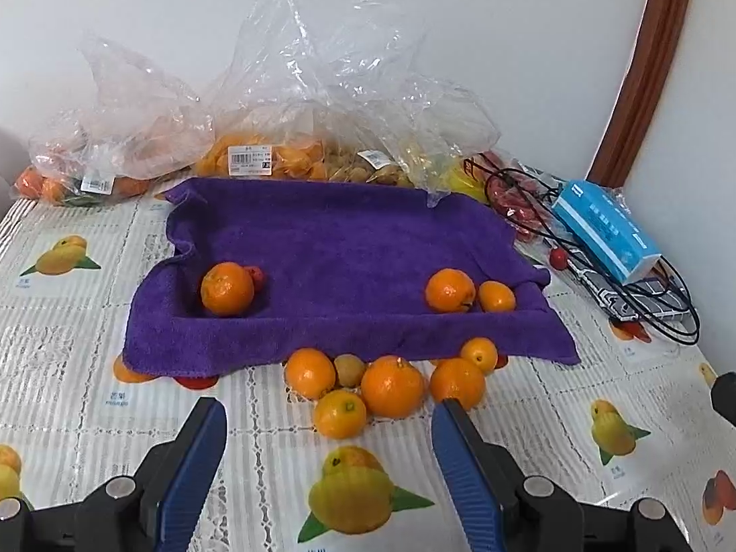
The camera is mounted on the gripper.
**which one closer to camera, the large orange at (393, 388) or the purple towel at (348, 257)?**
The large orange

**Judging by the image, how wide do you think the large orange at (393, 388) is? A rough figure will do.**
0.04 m

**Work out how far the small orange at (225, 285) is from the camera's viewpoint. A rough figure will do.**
0.30 m

